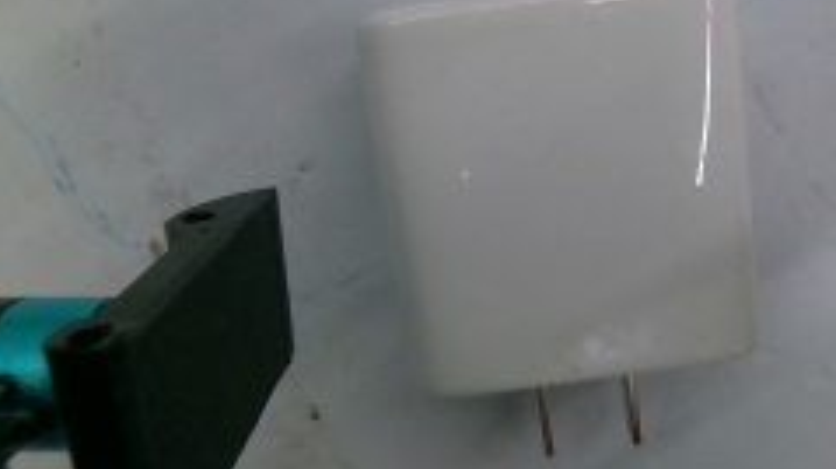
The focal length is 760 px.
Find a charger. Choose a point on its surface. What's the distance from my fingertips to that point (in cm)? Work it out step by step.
Where the fingertips would meet: pixel (579, 274), depth ≈ 11.4 cm
Charger: pixel (557, 124), depth ≈ 8.7 cm
Ahead = object depth − fingertip depth = 8.7 − 11.4 = -2.7 cm
Right of the fingertips ≈ -0.5 cm
Down from the fingertips ≈ -1.9 cm
Distance = √(ahead² + right² + down²) = √((-2.7)² + (-0.5)² + (-1.9)²) = 3.3 cm
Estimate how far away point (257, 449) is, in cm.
12.6
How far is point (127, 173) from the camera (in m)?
0.12
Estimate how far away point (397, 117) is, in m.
0.09
